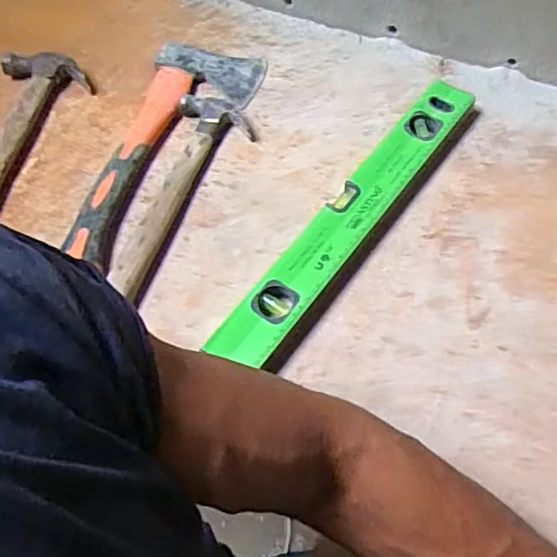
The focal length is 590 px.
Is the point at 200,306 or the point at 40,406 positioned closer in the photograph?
the point at 40,406

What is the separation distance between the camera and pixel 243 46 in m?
0.852

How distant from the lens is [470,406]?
55.3cm

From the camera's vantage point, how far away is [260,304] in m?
0.614

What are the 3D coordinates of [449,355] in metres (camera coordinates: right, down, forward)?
(0.170, 0.075, 0.582)

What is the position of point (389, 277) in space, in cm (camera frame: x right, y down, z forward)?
(11.9, -0.2, 62.8)

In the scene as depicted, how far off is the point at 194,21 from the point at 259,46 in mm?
121

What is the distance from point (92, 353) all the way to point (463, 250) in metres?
0.465

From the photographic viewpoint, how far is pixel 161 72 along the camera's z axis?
80.9 centimetres

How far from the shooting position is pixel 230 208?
27.56 inches

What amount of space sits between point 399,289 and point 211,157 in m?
0.288

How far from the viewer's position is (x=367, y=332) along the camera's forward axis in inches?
23.73

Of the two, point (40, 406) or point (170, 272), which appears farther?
point (170, 272)

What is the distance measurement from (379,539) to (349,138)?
483 mm

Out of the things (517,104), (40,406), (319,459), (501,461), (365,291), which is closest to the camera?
(40,406)

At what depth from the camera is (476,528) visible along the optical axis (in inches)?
15.26

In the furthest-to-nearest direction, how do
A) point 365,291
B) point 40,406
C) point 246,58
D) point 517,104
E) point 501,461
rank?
point 246,58
point 517,104
point 365,291
point 501,461
point 40,406

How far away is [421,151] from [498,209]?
11.3cm

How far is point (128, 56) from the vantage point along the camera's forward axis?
84.1 cm

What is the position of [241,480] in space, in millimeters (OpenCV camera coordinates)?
(-19, 113, 351)

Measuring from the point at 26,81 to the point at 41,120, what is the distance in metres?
0.084

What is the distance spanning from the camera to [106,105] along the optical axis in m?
0.811

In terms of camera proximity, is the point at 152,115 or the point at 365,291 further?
the point at 152,115
